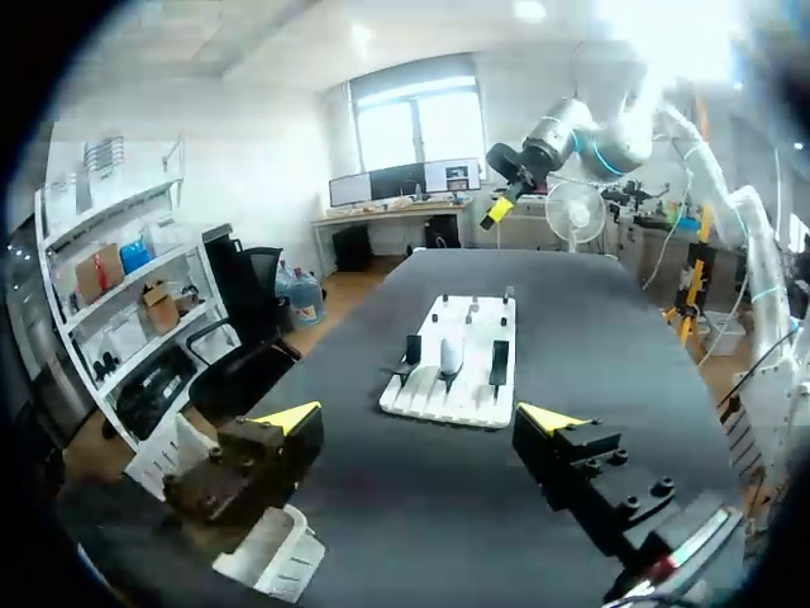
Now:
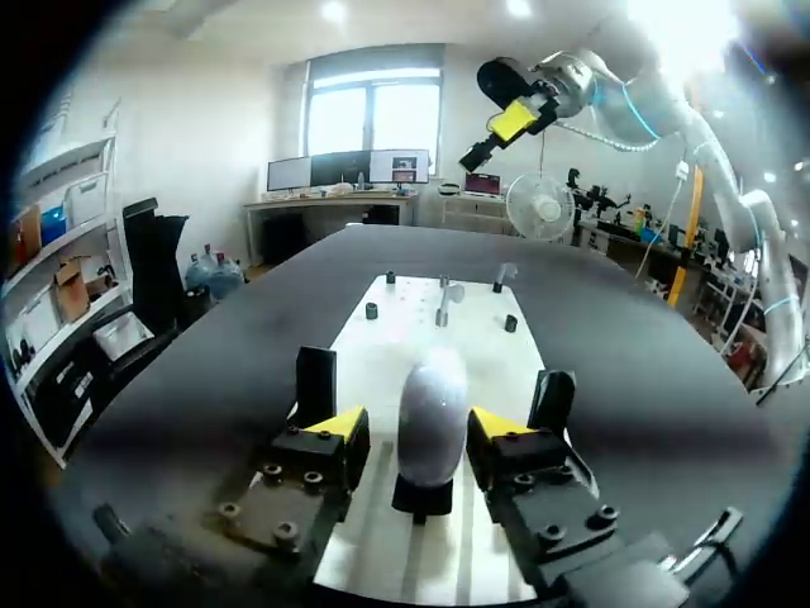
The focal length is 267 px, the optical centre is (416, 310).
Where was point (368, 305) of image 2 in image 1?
[433, 315]
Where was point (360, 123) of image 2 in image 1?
[409, 136]
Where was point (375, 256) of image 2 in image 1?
[435, 279]
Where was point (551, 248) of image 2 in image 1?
[570, 261]
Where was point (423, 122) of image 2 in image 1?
[467, 130]
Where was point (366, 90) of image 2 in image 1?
[409, 104]
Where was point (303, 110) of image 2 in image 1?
[352, 128]
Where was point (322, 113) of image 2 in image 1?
[371, 129]
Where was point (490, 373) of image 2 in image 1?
[486, 345]
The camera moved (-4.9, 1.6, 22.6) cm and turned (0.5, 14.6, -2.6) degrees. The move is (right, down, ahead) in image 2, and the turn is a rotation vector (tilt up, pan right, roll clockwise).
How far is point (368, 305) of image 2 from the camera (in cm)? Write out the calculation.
In image 1: (433, 315)
Lens distortion: small
Without the rotation = (433, 315) rotated by (-0.5, -14.6, 2.6) degrees = (364, 317)
Disparity in y = 317 - 305 = 12 px
Pixels from centre = 317 - 310 = 7 px
Depth = (focal length * move down - pixels from centre * move ahead) / disparity = (267 * 1.6 - 7 * 22.6) / 12 = (427.2 - 158.2) / 12 = 269 / 12 = 22.4 cm
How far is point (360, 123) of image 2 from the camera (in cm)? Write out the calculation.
In image 1: (409, 136)
Lens distortion: too large to triangulate
Estimated depth: about 243.6 cm
